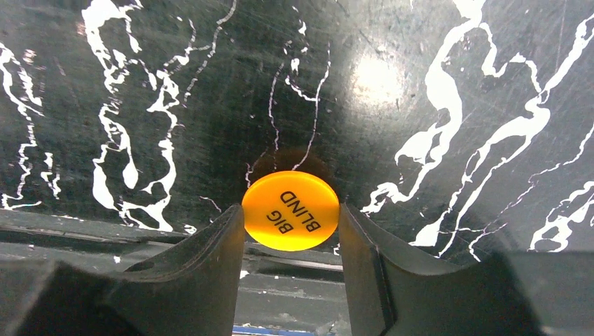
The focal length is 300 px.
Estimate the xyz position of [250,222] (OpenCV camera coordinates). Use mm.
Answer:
(-23, 25, 149)

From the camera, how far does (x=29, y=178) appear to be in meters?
0.148

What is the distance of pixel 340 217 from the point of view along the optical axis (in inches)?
5.34

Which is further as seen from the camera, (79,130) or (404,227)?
(404,227)

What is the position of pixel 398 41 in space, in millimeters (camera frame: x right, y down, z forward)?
(40, -51, 118)

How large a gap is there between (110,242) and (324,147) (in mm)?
144

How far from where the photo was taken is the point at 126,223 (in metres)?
0.165

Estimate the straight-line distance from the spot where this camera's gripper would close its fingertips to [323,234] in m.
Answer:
0.020

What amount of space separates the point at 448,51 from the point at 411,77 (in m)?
0.017

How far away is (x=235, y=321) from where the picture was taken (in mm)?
223

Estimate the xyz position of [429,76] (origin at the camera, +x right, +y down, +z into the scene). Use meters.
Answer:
(0.055, -0.039, 0.126)

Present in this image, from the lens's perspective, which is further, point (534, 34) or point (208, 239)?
point (534, 34)

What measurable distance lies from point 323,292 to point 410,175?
106mm

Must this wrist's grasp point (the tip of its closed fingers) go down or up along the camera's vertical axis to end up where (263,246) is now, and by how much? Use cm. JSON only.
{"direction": "down", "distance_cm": 2.6}

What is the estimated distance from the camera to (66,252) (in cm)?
18.3

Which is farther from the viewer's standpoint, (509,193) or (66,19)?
(509,193)

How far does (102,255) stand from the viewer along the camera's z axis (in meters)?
0.185

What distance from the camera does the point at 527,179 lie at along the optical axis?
0.156 m

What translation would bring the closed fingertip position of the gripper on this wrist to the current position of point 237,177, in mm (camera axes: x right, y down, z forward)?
(-28, -16, 1)

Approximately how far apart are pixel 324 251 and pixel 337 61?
0.365 feet

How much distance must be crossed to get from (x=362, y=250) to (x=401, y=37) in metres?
0.083

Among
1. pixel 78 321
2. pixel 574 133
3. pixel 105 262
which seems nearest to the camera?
pixel 78 321

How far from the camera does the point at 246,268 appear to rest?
194mm

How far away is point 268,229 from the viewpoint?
0.151 meters

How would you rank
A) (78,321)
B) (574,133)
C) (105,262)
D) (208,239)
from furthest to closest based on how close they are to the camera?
(105,262) → (574,133) → (208,239) → (78,321)

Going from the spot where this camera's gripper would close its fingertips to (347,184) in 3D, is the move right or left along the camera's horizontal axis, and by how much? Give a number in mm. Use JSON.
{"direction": "right", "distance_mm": 27}

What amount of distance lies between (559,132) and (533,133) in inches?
0.48
